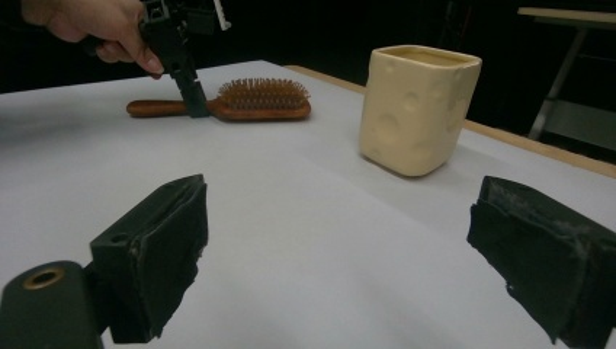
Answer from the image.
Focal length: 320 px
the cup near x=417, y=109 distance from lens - 11 inches
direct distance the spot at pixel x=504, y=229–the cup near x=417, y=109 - 8 inches
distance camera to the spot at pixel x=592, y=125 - 53 inches
